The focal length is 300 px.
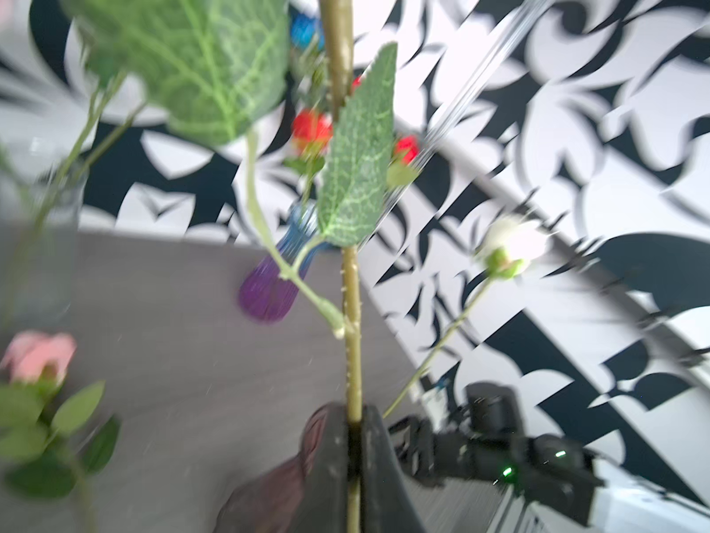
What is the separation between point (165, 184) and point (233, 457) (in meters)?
0.464

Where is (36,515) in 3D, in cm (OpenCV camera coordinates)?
(-30.0, 21.8, 28.5)

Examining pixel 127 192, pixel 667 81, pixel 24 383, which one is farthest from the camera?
pixel 667 81

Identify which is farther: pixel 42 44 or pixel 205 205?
pixel 205 205

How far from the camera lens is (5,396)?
0.975 feet

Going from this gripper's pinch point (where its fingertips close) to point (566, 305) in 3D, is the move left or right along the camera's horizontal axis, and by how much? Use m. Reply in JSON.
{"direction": "right", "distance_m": 0.469}

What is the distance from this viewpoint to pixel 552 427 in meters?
0.684

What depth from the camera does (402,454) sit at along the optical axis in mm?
466

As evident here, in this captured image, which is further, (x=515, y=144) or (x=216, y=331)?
(x=515, y=144)

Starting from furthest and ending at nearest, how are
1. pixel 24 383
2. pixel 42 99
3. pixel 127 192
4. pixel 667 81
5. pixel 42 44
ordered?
pixel 667 81
pixel 127 192
pixel 42 99
pixel 42 44
pixel 24 383

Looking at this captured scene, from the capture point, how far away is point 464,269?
816 millimetres

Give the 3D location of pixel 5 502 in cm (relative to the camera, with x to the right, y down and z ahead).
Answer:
(-32.2, 20.2, 27.9)

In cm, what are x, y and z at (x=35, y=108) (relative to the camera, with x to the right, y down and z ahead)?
(-44.6, -20.5, 40.0)

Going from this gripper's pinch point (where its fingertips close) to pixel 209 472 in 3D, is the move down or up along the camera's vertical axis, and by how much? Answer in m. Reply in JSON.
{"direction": "down", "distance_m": 0.198}

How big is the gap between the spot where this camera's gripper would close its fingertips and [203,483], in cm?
39.1

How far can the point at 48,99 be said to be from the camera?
0.401 m

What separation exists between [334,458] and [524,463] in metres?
0.439

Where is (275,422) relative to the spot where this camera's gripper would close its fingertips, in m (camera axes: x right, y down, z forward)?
(-0.125, 0.183, 0.386)

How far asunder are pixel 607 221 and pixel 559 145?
0.624 feet

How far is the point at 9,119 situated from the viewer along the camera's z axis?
39.3 cm

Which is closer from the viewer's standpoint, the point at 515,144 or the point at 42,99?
the point at 42,99

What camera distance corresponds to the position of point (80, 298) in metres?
0.427

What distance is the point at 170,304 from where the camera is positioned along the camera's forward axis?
505 mm

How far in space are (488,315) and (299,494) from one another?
0.628 metres

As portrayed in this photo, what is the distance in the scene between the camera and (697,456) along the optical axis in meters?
0.548

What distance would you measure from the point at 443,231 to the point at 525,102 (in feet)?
1.164

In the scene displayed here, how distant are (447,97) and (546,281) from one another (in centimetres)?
50.9
